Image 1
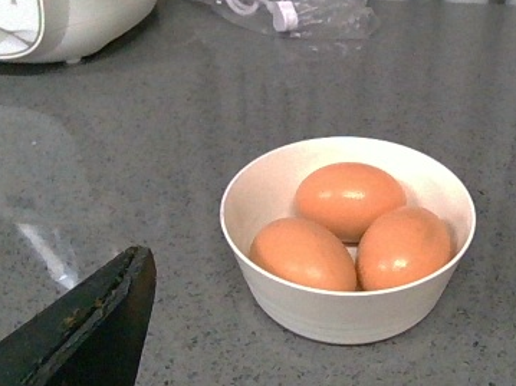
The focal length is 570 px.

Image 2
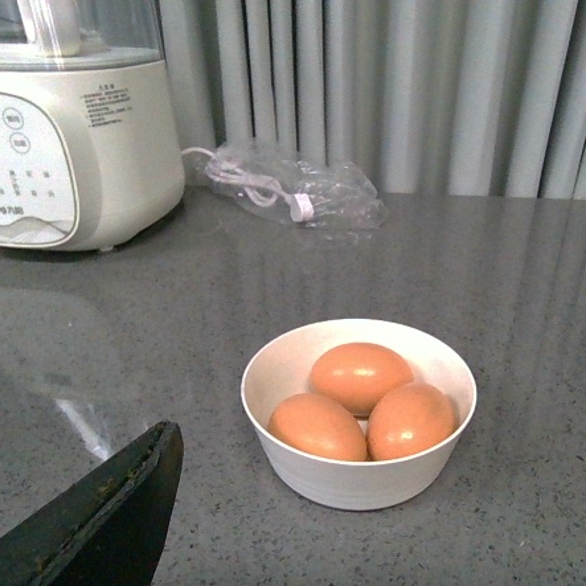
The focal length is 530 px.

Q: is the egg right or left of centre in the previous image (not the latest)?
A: right
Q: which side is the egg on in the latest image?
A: right
